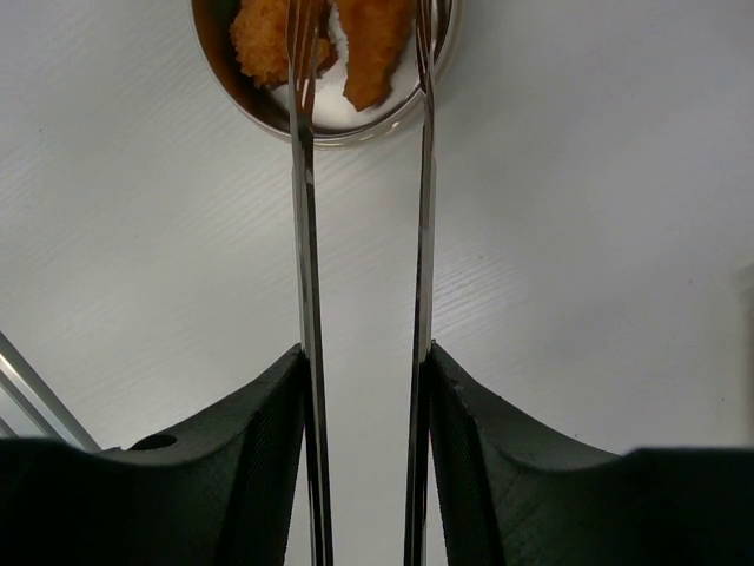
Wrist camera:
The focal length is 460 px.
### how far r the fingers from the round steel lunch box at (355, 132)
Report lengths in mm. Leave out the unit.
126

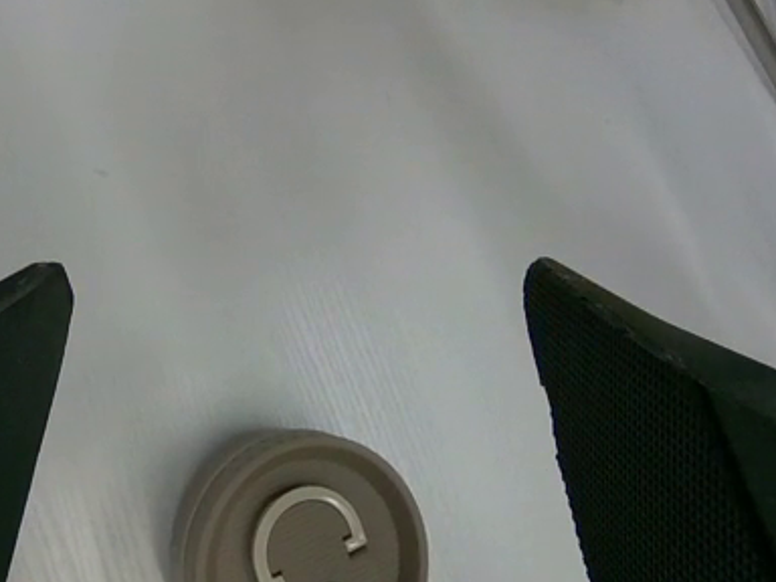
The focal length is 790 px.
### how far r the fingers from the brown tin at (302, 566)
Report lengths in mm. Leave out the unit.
261

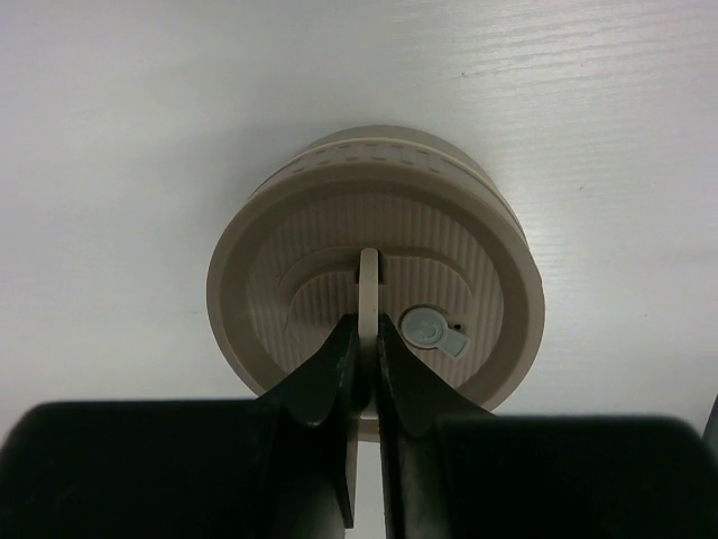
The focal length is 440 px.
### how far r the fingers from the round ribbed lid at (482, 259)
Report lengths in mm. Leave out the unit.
44

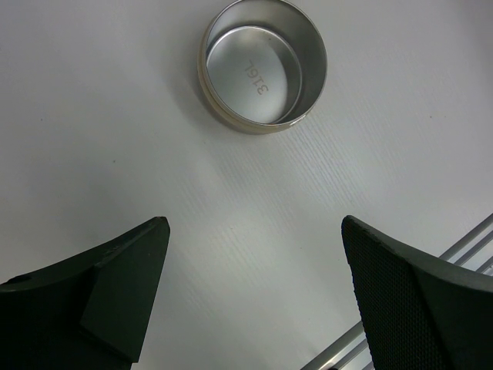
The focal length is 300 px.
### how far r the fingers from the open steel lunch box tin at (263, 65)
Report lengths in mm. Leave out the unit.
207

